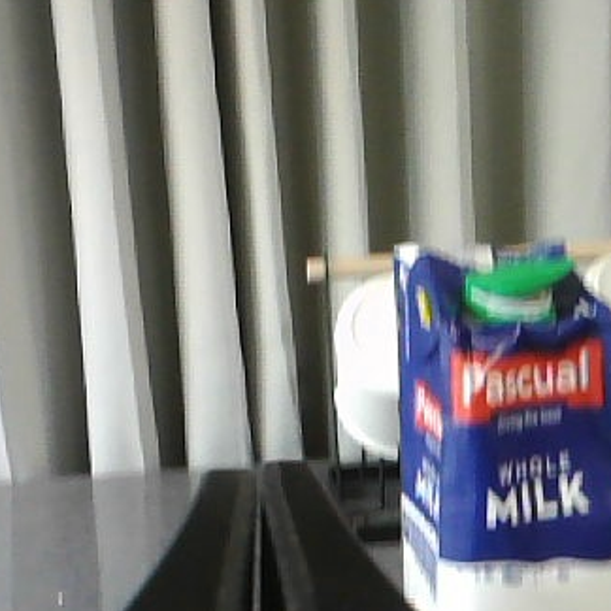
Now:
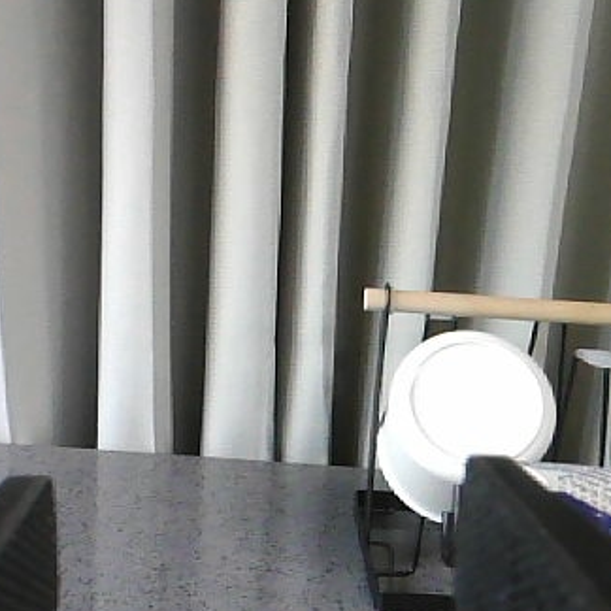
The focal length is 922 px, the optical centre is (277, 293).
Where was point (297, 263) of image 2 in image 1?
[250, 271]
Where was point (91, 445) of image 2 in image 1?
[86, 472]
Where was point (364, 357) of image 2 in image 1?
[321, 344]
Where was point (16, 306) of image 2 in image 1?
[4, 345]
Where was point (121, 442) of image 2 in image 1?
[113, 465]
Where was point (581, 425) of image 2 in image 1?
hidden
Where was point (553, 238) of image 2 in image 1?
[467, 215]
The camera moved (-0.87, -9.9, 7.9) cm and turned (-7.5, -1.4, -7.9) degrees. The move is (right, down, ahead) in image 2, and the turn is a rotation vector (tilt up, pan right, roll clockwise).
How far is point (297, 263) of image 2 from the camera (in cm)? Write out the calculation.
Match in image 1: (250, 271)
Lens distortion: small
Without the rotation = (250, 271) rotated by (7.5, 1.4, 7.9) degrees = (284, 148)
Disparity in y = 148 - 263 = -115 px
Pixels from centre = 148 - 293 = -145 px
Depth = (focal length * move down - pixels from centre * move ahead) / disparity = (922 * (-9.9) - (-145) * 7.9) / (-115) = (-9127.8 - (-1145.5)) / (-115) = -7982.3 / (-115) = 69.4 cm
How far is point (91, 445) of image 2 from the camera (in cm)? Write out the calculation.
Match in image 1: (86, 472)
Lens distortion: small
Without the rotation = (86, 472) rotated by (7.5, 1.4, 7.9) degrees = (98, 323)
Disparity in y = 323 - 445 = -122 px
Pixels from centre = 323 - 293 = 30 px
Depth = (focal length * move down - pixels from centre * move ahead) / disparity = (922 * (-9.9) - 30 * 7.9) / (-122) = (-9127.8 - 237) / (-122) = -9364.8 / (-122) = 76.8 cm
